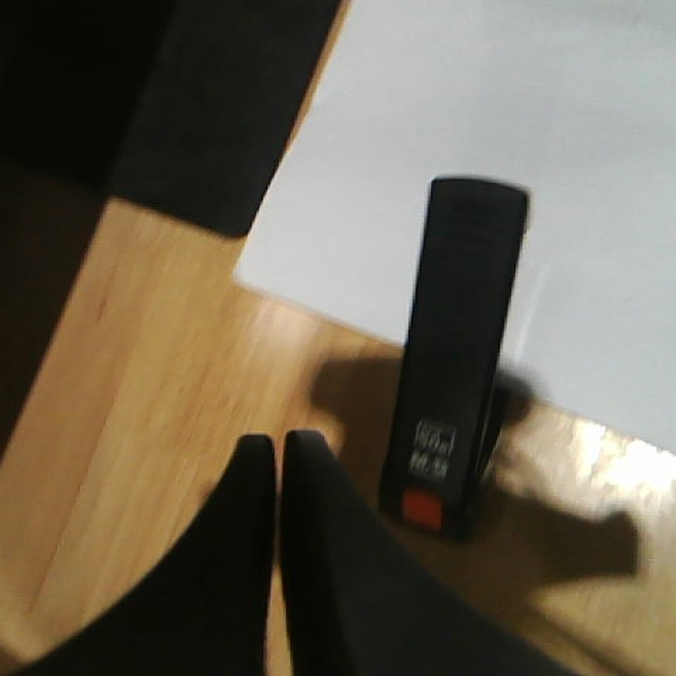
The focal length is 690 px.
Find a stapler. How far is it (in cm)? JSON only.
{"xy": [457, 366], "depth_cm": 24.0}
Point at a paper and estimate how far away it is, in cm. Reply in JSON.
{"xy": [548, 169], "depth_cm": 30.3}
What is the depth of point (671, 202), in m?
0.283
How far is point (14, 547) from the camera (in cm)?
37.6
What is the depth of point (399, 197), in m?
0.322
